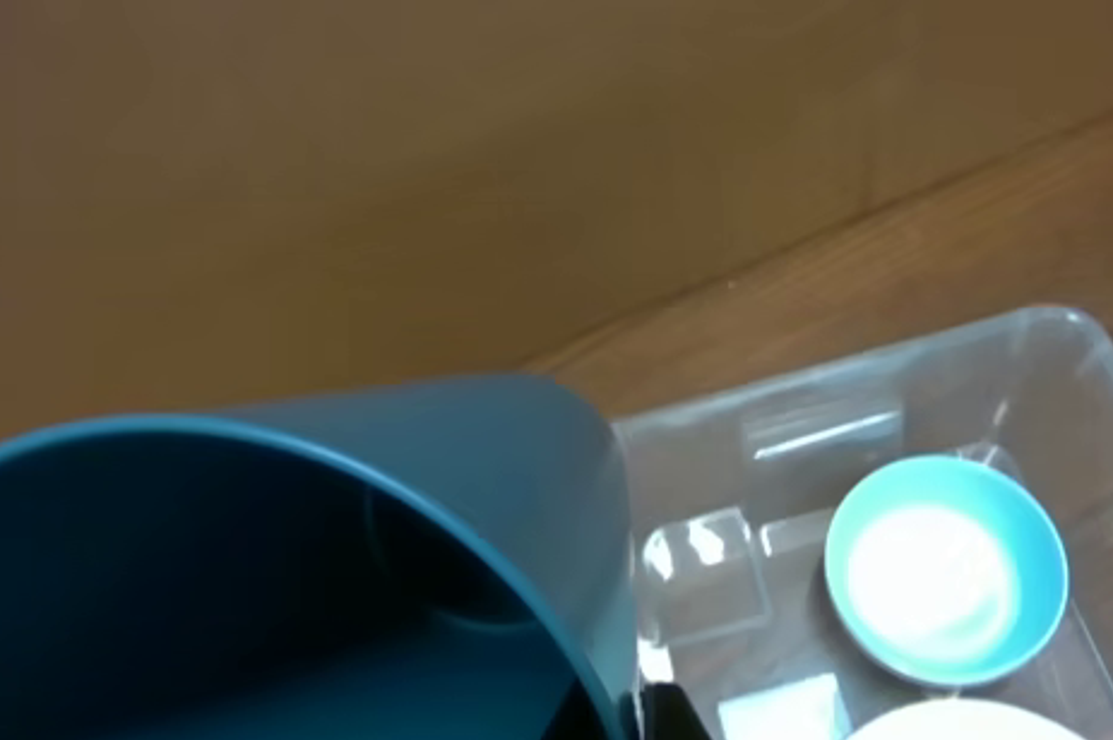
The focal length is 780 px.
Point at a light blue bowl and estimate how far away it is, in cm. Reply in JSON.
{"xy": [945, 551], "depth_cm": 44.5}
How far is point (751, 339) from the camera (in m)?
0.57
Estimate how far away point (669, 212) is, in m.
0.51
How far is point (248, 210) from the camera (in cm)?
40.0
